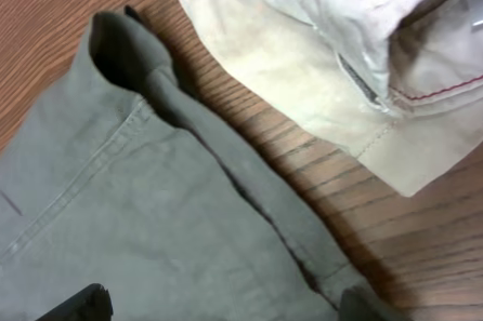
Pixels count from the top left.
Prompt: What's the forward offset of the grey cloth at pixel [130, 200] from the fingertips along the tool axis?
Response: 14.0 centimeters.

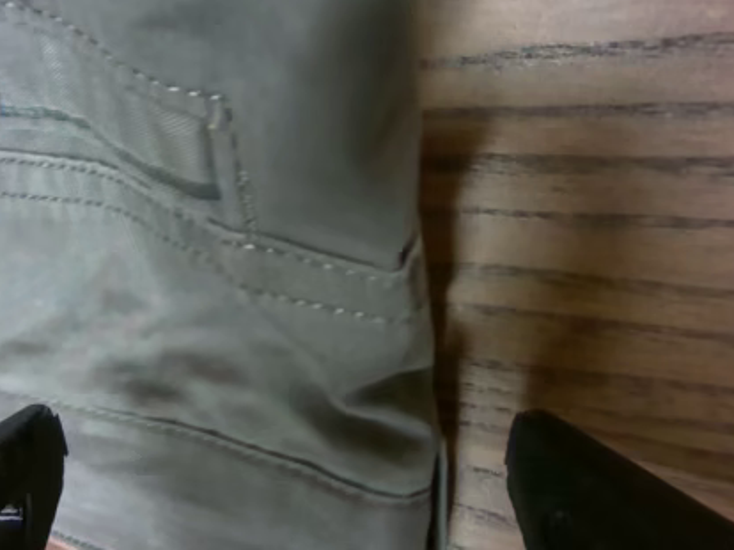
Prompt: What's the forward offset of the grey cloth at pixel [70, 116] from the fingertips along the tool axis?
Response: 4.4 centimeters.

